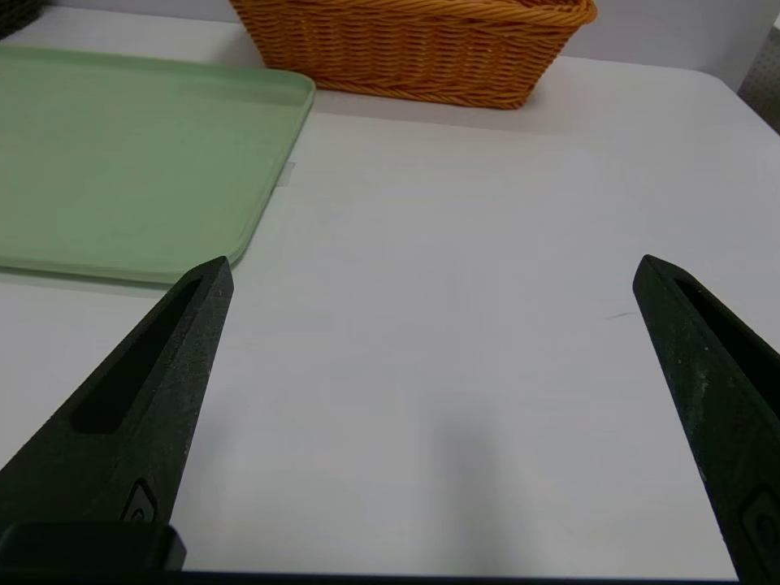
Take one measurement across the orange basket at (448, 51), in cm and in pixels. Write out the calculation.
Actual span ≈ 23.8 cm
Edge pixels: (261, 54), (557, 54)
Span in the image = 557 - 261 = 296 px
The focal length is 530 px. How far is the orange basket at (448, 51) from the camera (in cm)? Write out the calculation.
Depth = focal length · actual span / span in the image = 530 · 23.8 / 296 = 42.6 cm
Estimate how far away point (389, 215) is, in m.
0.322
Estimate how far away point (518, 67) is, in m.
0.411
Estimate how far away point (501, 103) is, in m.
0.444
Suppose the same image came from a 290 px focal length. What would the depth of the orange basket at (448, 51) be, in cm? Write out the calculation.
Depth = focal length · actual span / span in the image = 290 · 23.8 / 296 = 23.3 cm
